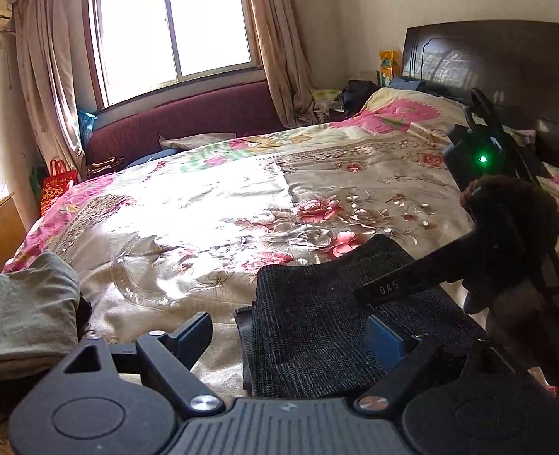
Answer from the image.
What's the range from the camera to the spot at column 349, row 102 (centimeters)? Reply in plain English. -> In this image, the depth of the spot at column 349, row 102 is roughly 163.2 centimeters.
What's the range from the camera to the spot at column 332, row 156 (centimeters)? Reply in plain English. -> In this image, the depth of the spot at column 332, row 156 is roughly 88.1 centimeters.
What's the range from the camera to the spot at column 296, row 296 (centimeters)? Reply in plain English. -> In this image, the depth of the spot at column 296, row 296 is roughly 27.7 centimeters.
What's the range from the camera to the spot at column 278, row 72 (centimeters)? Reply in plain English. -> In this image, the depth of the spot at column 278, row 72 is roughly 209.1 centimeters.
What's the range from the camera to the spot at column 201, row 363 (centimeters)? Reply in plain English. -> In this image, the depth of the spot at column 201, row 363 is roughly 28.8 centimeters.
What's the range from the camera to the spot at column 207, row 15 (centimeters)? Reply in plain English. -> In this image, the depth of the spot at column 207, row 15 is roughly 199.7 centimeters.
